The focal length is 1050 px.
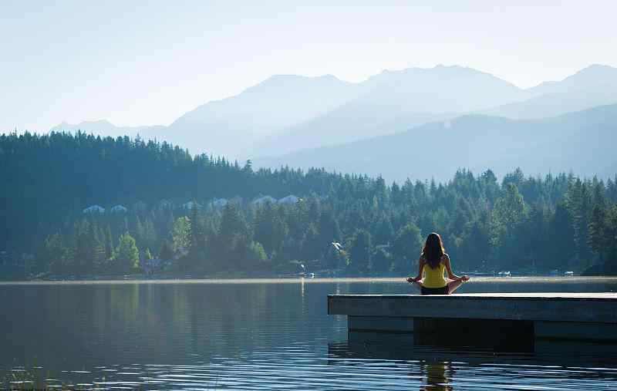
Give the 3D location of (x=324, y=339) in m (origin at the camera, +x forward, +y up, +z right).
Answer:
(42.88, -5.87, 0.64)

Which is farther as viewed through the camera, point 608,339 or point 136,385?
point 608,339

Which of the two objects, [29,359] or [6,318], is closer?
[29,359]

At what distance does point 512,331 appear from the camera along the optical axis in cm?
3853

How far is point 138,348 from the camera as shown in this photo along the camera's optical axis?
135 feet

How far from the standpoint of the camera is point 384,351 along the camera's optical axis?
36.0 meters

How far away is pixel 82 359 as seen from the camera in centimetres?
3688

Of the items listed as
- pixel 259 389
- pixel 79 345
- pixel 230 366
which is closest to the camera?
pixel 259 389

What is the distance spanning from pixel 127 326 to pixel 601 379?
1238 inches

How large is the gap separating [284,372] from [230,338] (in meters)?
13.6

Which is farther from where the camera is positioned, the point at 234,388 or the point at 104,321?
the point at 104,321

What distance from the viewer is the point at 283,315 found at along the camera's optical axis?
207 ft

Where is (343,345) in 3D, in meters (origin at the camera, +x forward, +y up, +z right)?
(39.56, -5.62, 1.32)

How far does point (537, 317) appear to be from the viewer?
119 ft

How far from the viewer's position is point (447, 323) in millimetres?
39781

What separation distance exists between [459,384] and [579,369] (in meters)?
4.45

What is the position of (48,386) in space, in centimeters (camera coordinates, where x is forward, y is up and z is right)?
(2894, -525, -713)

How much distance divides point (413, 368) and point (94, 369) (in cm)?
1032

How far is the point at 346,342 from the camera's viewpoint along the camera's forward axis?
40500 millimetres

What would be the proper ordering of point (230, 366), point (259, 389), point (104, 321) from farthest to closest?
point (104, 321)
point (230, 366)
point (259, 389)

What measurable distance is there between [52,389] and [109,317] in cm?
3630

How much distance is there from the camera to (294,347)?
39719 millimetres

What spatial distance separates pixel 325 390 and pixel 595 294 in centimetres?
1673
